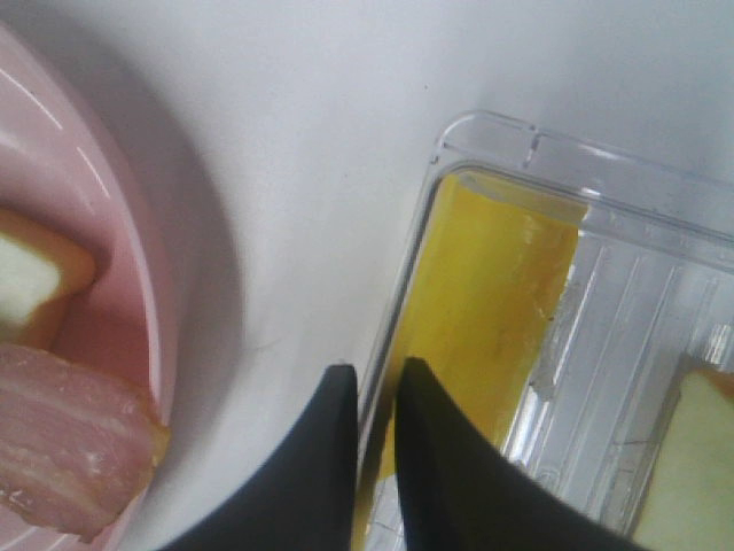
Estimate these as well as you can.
What distance is the point at (317,300) from the camera at, in cm? Digits only. -> 17.8
Which one is less deep in the scene, the point at (298,494) or the point at (665,280)? -> point at (298,494)
If I drew a straight line from the point at (280,217) to the point at (673,44), how long would it be, in cm? Digits only. -> 12.4
Give me the depth of the point at (646,524). (in cm) Digits only. -> 16.8
